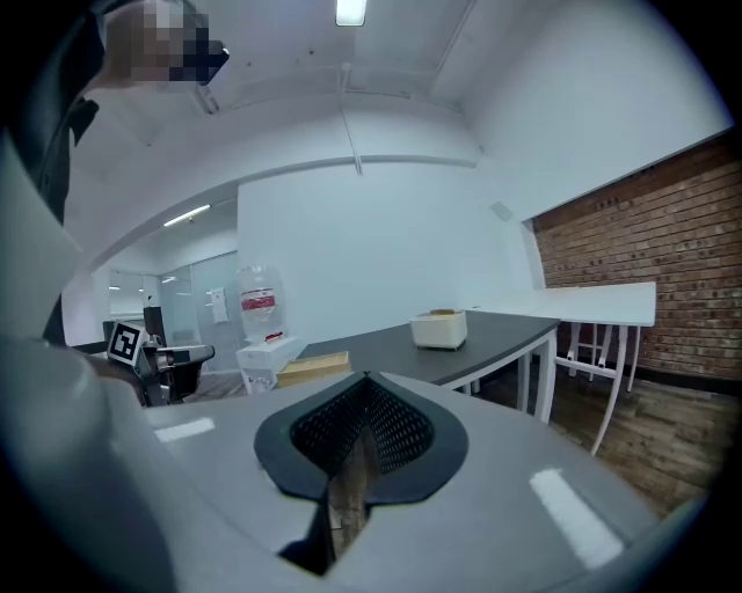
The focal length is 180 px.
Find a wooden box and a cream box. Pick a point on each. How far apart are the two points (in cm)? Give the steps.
Wooden box: pixel (312, 366), depth ≈ 48.7 cm
Cream box: pixel (439, 330), depth ≈ 59.7 cm
Gap across the image ≈ 42.4 cm
Depth gap = 59.7 - 48.7 = 11.0 cm
Straight-line distance = √(gap across the image² + depth gap²) = √(42.4² + 11.0²) = 43.8 cm
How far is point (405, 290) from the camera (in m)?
1.173
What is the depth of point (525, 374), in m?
0.708
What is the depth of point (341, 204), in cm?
114.3
